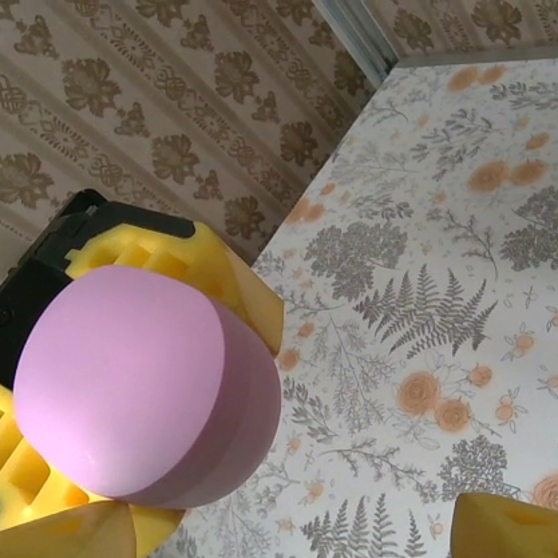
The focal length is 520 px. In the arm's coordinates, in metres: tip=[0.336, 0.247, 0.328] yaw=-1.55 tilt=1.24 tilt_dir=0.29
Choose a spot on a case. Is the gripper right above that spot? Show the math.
Case: pixel (143, 388)
Where the gripper would land: below the image
Gap right in the image ≈ -0.009 m
Gap up in the image ≈ 0.016 m
Image right, in the arm's axes = (cos(yaw), sin(yaw)) = (cos(-1.55), sin(-1.55)) = (0.021, -1.000)
Image up, in the arm's axes = (-sin(yaw), cos(yaw)) = (1.000, 0.021)
Move = gap right × image right + gap up × image up = -0.009 × (0.021, -1.000) + 0.016 × (1.000, 0.021) = (0.016, 0.009) m
Target = tip + move = (0.336, 0.247) + (0.016, 0.009) = (0.352, 0.256) m
Distance to move = √(0.016² + 0.009²) = 0.018 m
Lined up (within 0.02 m)? 0.018 < 0.02, so yes
